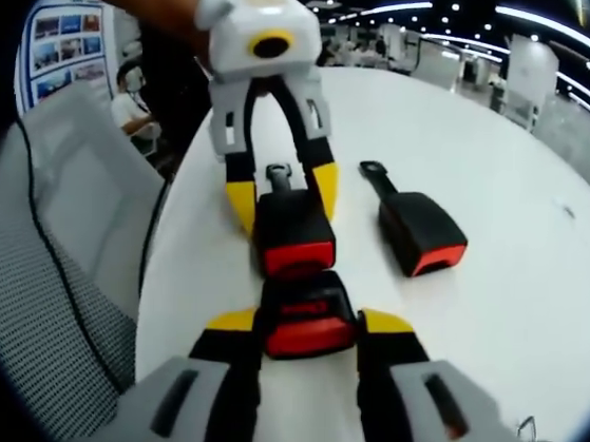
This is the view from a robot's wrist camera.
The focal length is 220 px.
closer one? the point at <276, 382> / the point at <404, 289>
Answer: The point at <276, 382>
which is deeper the point at <295, 197> or the point at <416, 127>
Answer: The point at <416, 127>
Which is further into the scene, the point at <429, 224> or the point at <435, 360>?
Answer: The point at <429, 224>
Depth of the point at <427, 207> from the viewer?
Answer: 15.1 centimetres
What is the Euclidean distance between the point at <435, 360> and the point at <427, 207>?
Answer: 11.2 centimetres
